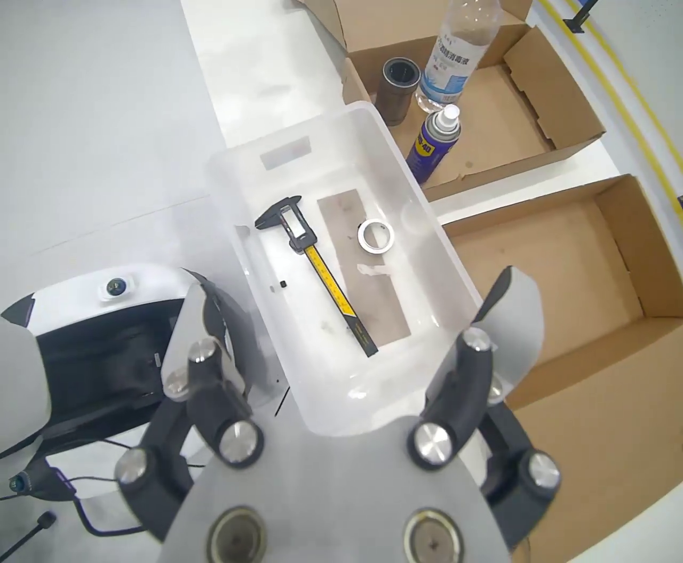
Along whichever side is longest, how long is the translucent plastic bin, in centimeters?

29.2

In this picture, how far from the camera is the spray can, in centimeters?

27.6

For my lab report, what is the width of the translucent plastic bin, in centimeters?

19.7

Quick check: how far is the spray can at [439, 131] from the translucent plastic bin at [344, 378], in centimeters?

30.7

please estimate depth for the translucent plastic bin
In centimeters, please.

31.6

